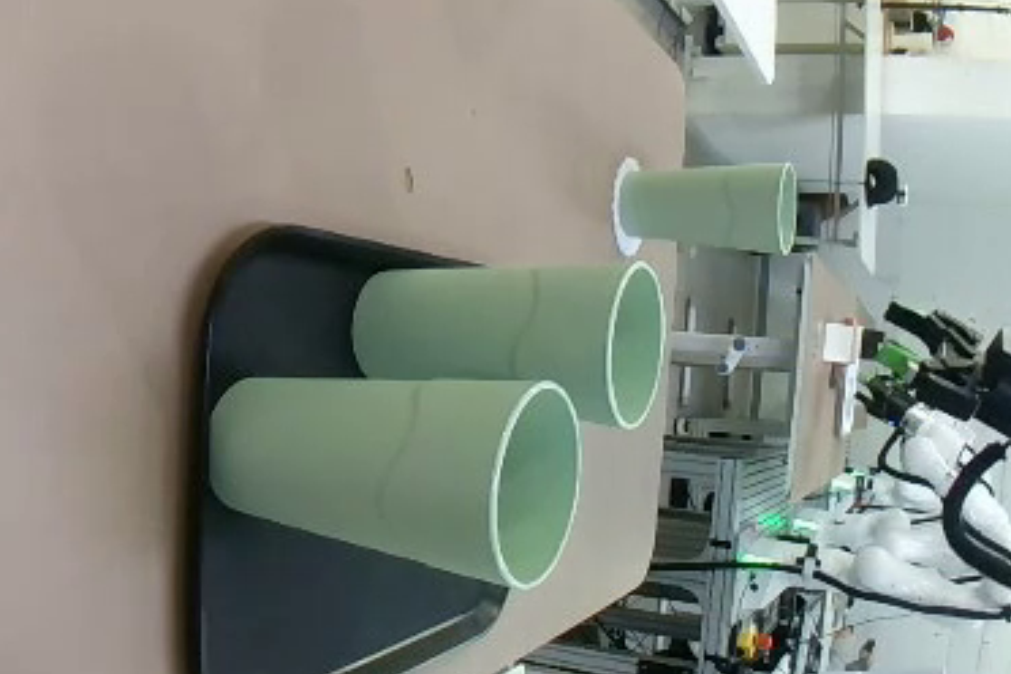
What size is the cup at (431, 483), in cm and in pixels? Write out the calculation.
Actual size ≈ 17.0 cm
Endpoints: (209, 480), (576, 485)
Size in pixels = √((576 - 209)² + (485 - 480)²) = 367 px
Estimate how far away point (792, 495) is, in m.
2.420
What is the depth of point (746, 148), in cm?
416.9
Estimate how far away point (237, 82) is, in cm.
43.1
